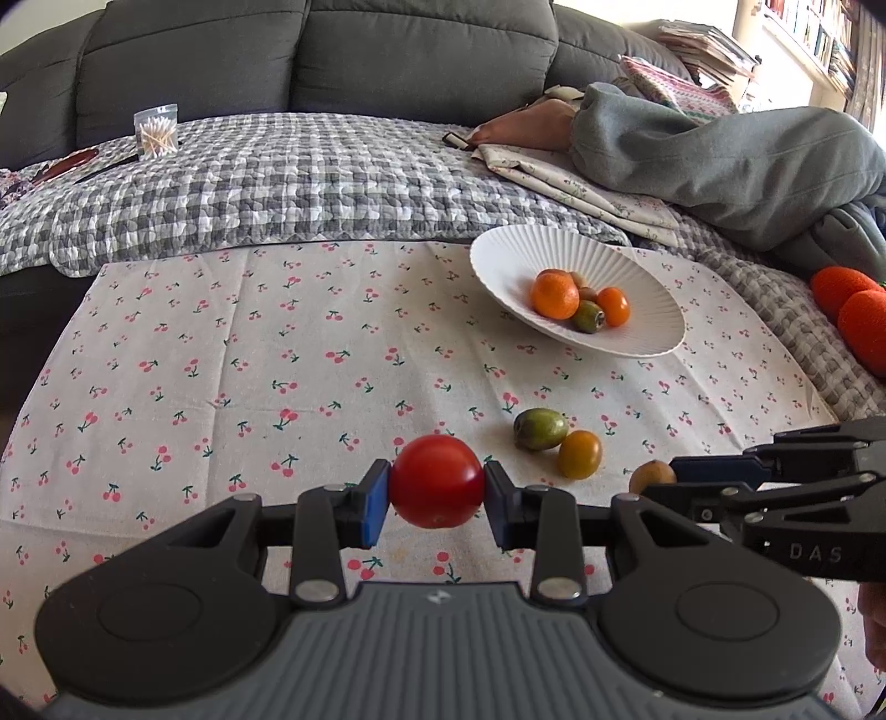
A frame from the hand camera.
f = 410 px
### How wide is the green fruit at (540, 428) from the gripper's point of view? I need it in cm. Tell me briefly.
Somewhere near 3.7 cm.

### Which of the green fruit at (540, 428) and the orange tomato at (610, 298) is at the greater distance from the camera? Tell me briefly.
The orange tomato is further away.

